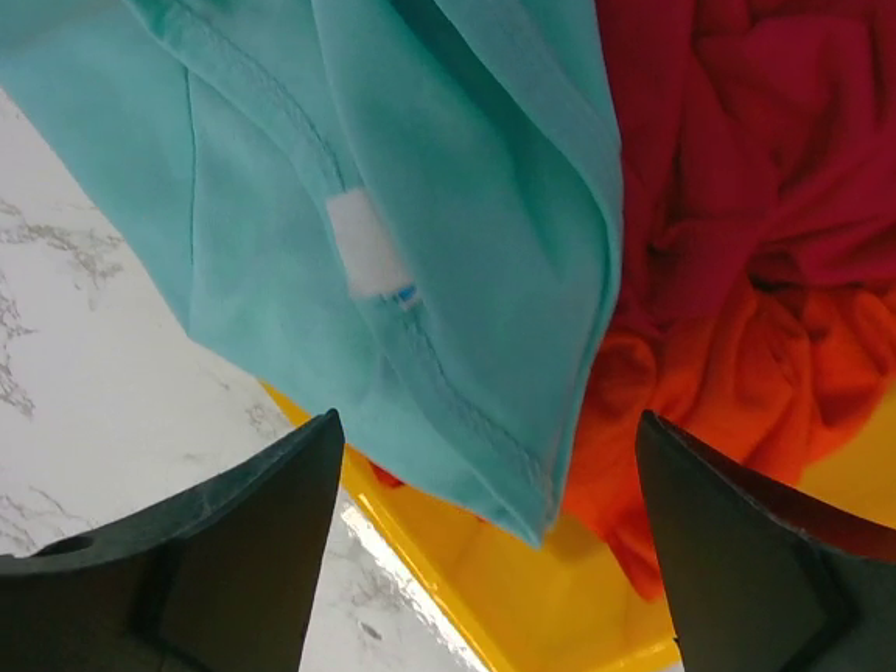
From where the picture was taken, the teal cloth at [212, 103] is about 0.169 m away.
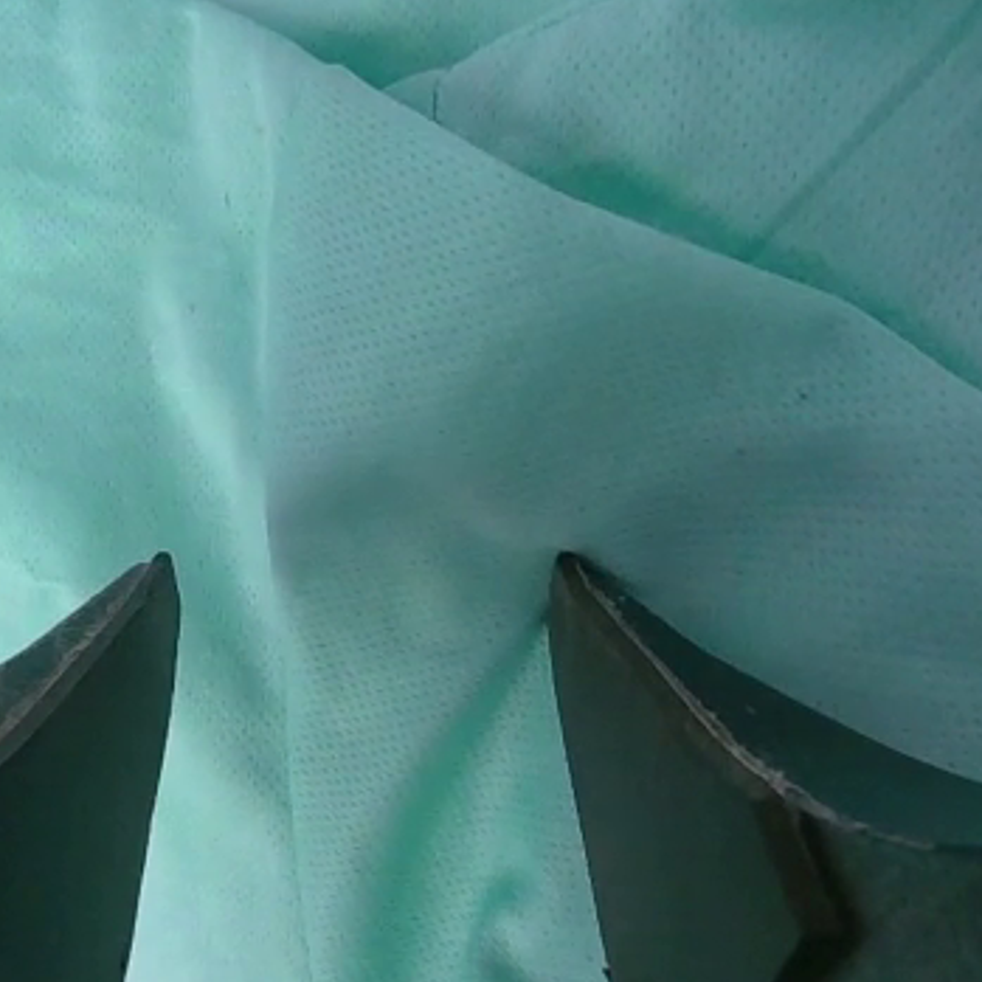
From where the picture was taken, the teal cloth at [724, 181] is about 0.127 m away.
